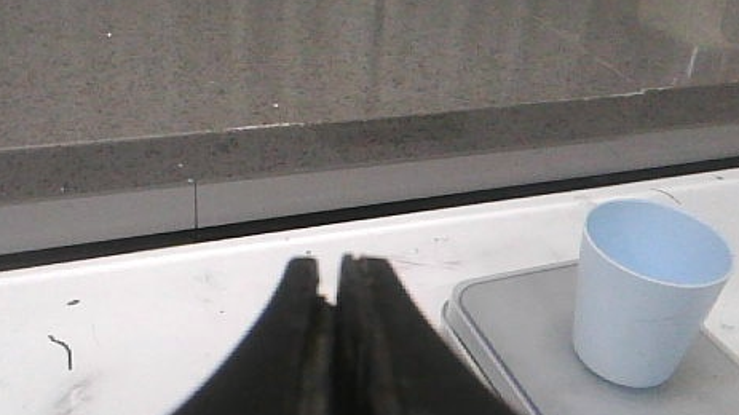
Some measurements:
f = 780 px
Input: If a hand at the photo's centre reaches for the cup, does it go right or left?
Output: right
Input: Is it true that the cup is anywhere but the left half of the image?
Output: yes
